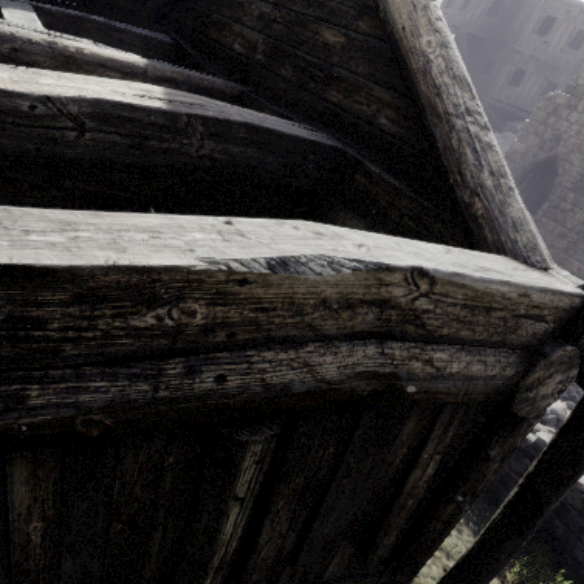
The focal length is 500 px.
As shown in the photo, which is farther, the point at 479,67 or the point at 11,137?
the point at 479,67

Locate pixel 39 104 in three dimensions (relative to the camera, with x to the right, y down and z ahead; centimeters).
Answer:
(-166, -120, 319)

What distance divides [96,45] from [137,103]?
2.55 m

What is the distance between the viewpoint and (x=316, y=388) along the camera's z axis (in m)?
2.39

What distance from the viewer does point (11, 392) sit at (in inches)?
62.2

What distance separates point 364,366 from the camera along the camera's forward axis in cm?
256

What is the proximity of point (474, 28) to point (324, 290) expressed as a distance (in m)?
38.0

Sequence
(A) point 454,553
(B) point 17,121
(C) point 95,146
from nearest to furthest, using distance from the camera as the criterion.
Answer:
(B) point 17,121 → (C) point 95,146 → (A) point 454,553

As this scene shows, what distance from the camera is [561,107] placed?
76.6ft

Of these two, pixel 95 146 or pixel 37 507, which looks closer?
pixel 37 507

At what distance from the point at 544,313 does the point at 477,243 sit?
631 mm

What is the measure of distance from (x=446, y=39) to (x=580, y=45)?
36.3m

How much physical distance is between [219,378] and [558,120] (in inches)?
982

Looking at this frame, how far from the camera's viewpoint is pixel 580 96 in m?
22.9

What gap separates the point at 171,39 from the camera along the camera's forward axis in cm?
761

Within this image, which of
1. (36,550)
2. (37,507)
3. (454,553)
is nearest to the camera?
(37,507)

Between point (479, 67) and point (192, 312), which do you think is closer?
point (192, 312)

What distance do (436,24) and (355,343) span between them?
2979 mm

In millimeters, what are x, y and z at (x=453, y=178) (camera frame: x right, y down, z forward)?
(1059, -737, 3781)

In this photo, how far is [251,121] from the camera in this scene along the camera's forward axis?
415 centimetres

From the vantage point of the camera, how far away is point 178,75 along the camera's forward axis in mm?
5720

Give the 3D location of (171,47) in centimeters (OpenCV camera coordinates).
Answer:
(-182, -346, 749)

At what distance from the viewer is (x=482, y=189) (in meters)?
3.65
